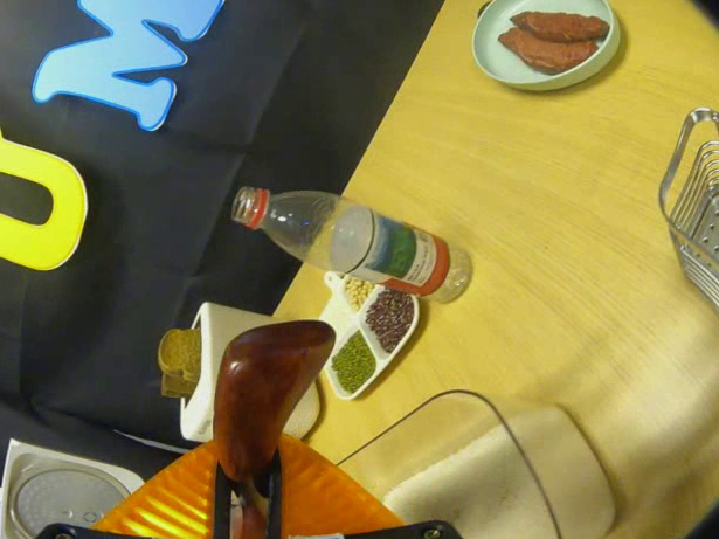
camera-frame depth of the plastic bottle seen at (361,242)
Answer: ~0.291 m
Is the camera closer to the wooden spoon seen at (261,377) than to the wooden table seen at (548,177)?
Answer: Yes
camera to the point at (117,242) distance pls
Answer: ~0.683 m
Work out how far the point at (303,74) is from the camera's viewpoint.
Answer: ~0.633 m
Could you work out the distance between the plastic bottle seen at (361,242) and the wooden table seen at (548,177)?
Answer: ~0.195 m
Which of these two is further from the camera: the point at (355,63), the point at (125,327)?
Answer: The point at (125,327)
